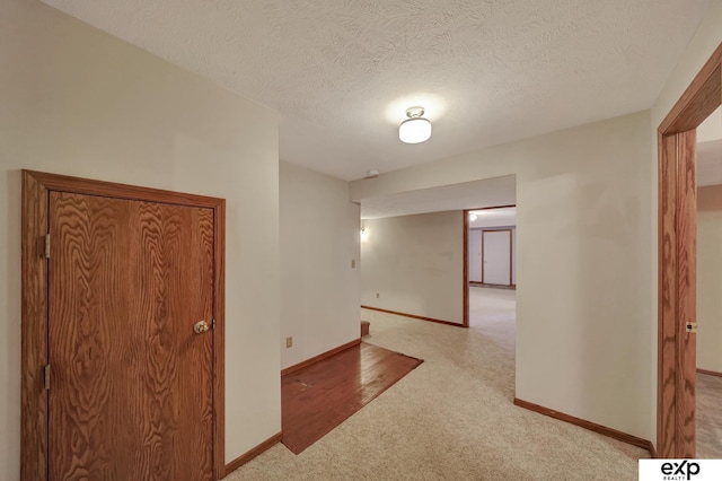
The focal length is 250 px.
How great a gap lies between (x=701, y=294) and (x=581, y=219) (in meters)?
2.35

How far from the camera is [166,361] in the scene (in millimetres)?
1371

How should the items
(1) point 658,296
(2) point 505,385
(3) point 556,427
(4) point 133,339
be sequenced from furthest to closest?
(2) point 505,385, (3) point 556,427, (1) point 658,296, (4) point 133,339

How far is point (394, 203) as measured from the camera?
13.4ft

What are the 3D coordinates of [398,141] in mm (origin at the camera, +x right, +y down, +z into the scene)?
(357, -932, 2359)

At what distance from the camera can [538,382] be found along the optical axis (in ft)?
7.20

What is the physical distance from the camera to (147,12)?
109cm

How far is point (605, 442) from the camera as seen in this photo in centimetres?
184

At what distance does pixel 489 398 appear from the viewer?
2420 mm

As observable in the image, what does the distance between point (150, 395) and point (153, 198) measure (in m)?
1.04

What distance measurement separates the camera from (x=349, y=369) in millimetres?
3043

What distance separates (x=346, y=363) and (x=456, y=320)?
2.56 meters

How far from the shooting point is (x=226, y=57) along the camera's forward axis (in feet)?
4.41

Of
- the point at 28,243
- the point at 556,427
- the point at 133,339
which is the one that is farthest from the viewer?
the point at 556,427

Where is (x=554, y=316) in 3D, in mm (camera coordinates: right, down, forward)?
(1645, 648, 2125)

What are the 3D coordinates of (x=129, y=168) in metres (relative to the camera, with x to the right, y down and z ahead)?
(-1.17, -0.36, 1.26)

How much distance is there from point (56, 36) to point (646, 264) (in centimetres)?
358

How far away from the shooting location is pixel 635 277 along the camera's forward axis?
183 cm

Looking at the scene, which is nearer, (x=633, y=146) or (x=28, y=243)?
(x=28, y=243)

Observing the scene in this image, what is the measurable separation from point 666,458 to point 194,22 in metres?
3.49

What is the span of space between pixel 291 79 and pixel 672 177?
2452 millimetres

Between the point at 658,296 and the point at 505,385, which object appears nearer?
the point at 658,296

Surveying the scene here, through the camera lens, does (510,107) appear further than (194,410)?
Yes
